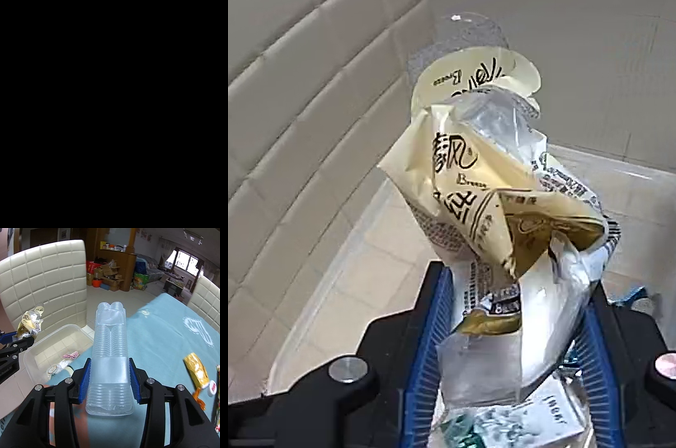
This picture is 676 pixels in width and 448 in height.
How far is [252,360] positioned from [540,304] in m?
0.38

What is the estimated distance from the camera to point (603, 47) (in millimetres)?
1312

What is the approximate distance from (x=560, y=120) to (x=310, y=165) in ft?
2.91

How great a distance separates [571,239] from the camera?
11.2cm

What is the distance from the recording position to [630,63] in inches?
49.56

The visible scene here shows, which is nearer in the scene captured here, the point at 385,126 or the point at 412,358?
the point at 412,358

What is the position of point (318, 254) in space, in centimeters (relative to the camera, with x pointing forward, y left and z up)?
(46.7, 12.6, -3.1)

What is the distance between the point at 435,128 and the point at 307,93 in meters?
0.29

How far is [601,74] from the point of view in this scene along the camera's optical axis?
4.119 ft

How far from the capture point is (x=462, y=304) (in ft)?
0.39

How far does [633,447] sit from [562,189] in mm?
63

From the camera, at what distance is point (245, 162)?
353mm

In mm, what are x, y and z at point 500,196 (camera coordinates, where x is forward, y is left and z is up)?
(109, -10, 6)

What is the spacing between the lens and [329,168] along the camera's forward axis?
1.456ft

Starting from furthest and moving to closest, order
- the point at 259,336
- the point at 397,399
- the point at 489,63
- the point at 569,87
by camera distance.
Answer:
the point at 569,87
the point at 259,336
the point at 489,63
the point at 397,399

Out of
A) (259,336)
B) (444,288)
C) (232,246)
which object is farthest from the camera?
(259,336)

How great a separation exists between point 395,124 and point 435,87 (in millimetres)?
375

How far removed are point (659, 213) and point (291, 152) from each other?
0.29 meters

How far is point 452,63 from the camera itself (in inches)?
5.48

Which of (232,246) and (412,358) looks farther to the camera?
(232,246)

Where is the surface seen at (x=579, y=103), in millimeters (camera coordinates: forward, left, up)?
(1212, -317, 298)

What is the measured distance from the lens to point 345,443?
7.1cm

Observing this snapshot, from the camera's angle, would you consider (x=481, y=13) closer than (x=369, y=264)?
No
